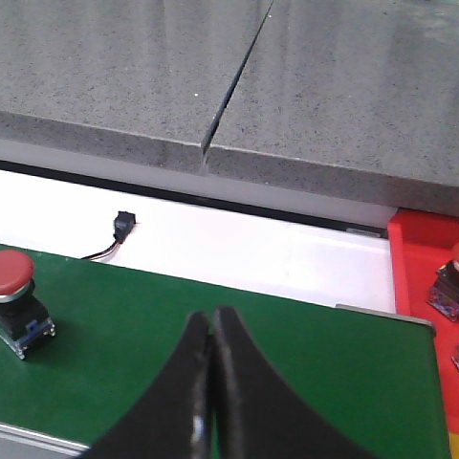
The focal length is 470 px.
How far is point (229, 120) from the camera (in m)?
0.549
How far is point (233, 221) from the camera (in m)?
0.560
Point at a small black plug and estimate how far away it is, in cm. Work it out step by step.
Position in the image: (125, 222)
Edges: (115, 238), (129, 212)
Span in the image = sqrt((129 - 115)^2 + (238 - 212)^2) = 30 px
Real span ≈ 3.5 cm
Distance from the camera = focal length * real span / span in the image = 470 * 3.5 / 30 = 54.8 cm
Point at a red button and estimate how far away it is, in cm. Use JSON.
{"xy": [4, 272], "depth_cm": 29.9}
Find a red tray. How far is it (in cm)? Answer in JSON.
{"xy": [423, 238], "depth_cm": 53.0}
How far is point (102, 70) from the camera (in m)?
0.628
